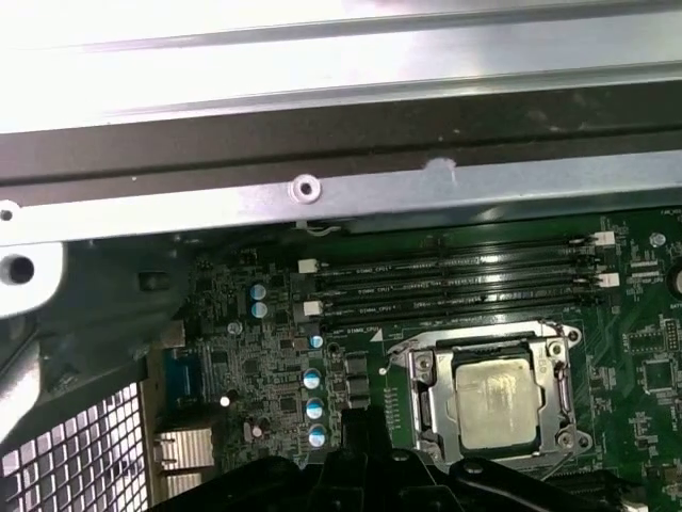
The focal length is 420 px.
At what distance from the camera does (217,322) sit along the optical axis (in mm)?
216

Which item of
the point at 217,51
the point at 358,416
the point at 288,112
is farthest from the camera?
the point at 217,51

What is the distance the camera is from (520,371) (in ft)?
0.696

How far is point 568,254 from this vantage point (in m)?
0.219

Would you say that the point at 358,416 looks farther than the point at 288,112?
Yes

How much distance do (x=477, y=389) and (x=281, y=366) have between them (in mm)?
100

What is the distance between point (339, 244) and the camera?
21.9 centimetres

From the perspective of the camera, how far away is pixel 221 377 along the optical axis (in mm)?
215

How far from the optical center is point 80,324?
0.100 meters

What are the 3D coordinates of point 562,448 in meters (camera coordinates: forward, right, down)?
(0.214, 0.114, 0.096)

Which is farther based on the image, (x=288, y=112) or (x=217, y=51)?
(x=217, y=51)

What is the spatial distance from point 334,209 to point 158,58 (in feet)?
0.747

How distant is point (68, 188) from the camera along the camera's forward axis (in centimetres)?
7.0

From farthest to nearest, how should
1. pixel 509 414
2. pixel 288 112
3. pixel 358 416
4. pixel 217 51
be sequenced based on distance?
pixel 217 51
pixel 509 414
pixel 358 416
pixel 288 112

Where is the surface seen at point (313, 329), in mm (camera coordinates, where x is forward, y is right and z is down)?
(209, -12, 34)

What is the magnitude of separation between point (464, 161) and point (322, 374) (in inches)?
6.56

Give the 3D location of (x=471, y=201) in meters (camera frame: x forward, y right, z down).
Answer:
(0.071, 0.022, -0.010)

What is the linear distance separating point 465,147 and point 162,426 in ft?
0.596

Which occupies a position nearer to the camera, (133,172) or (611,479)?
(133,172)

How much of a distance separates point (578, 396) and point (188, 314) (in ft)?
0.681

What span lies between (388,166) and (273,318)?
159 millimetres

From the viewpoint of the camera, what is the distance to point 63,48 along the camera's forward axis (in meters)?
0.239

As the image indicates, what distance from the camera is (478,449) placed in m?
0.211
